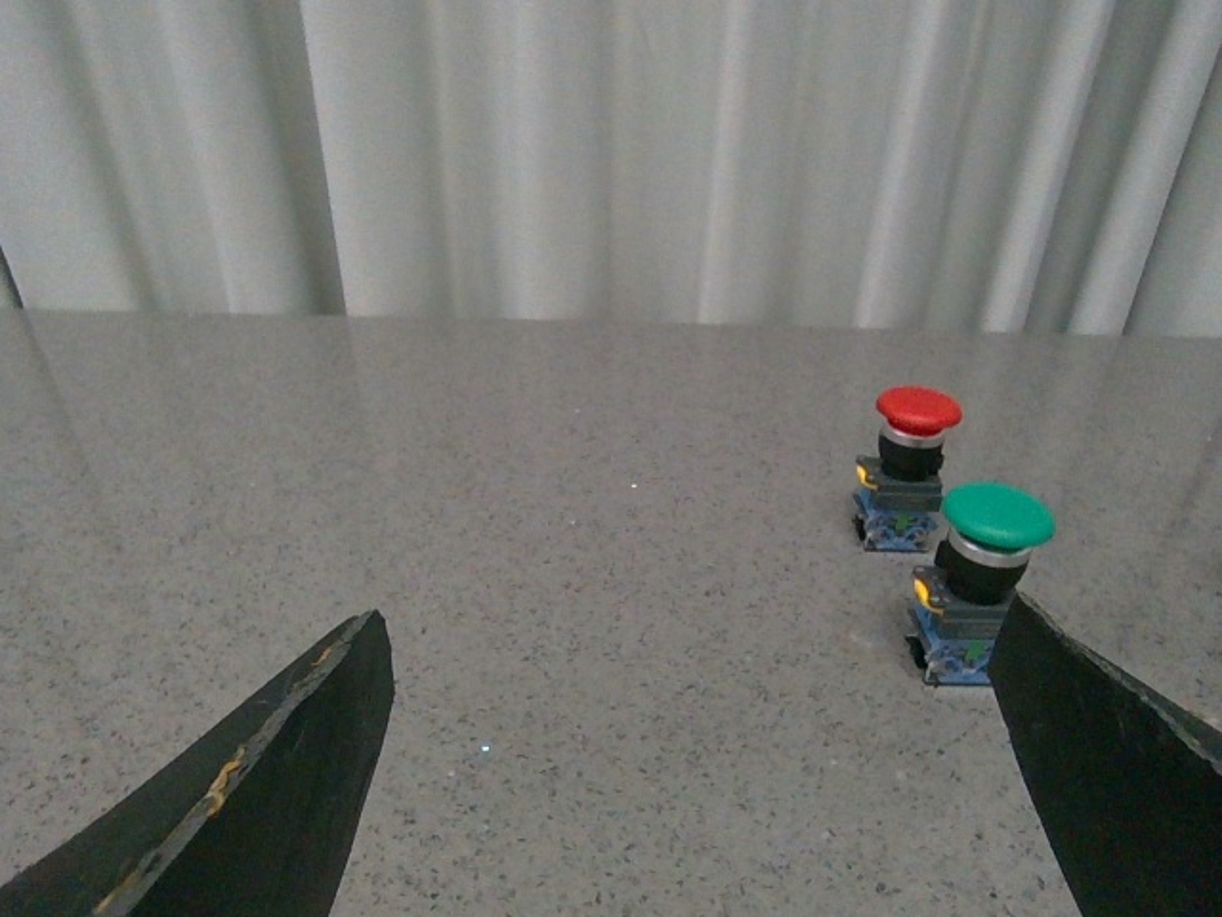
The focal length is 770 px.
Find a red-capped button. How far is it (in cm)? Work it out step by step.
Position in the image: (919, 411)
Opposite edges: (881, 411), (961, 411)
Size in pixels = 961 − 881 = 80 px
Actual size ≈ 3.6 cm
Depth = focal length × actual size / size in pixels = 770 × 3.6 / 80 = 34.6 cm
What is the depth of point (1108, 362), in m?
0.619
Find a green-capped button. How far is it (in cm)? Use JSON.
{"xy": [999, 516], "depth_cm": 27.1}
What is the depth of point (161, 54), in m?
0.577
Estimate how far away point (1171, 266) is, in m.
0.649
